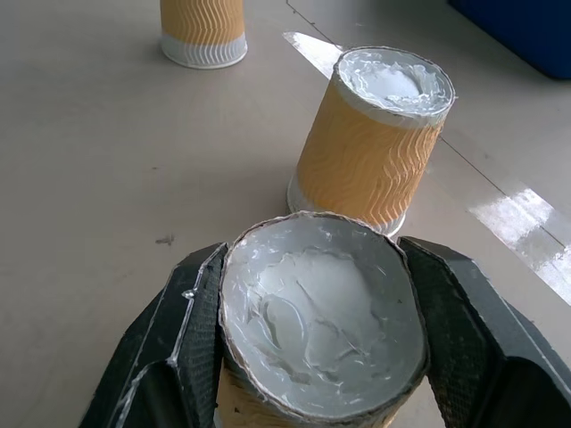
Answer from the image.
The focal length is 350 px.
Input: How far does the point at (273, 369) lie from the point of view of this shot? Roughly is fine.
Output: 8 cm.
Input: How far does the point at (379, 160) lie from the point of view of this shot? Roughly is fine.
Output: 16 cm.
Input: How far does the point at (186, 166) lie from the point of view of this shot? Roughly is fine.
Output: 22 cm.
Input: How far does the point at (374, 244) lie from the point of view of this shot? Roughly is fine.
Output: 10 cm.
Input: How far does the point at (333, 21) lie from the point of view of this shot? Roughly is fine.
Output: 34 cm.
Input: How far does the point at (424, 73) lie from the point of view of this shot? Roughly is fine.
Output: 16 cm.
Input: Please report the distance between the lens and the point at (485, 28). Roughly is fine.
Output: 37 cm.
